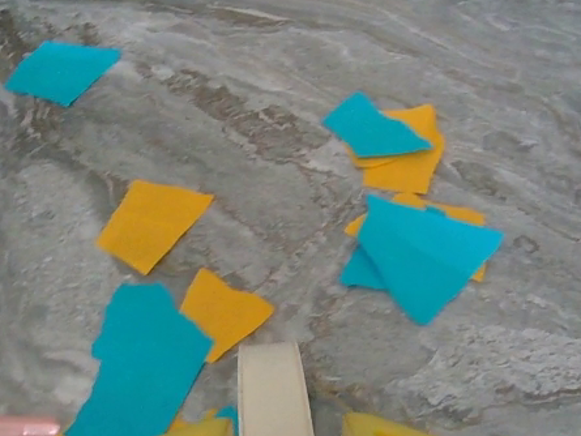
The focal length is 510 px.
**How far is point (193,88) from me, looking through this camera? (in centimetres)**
Approximately 35.9 centimetres

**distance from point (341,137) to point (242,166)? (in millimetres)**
Approximately 69 millimetres

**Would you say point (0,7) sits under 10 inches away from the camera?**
No

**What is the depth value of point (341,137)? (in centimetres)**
Approximately 33.9 centimetres

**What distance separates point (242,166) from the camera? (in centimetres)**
Approximately 32.4 centimetres

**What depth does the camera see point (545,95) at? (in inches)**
Approximately 14.7 inches

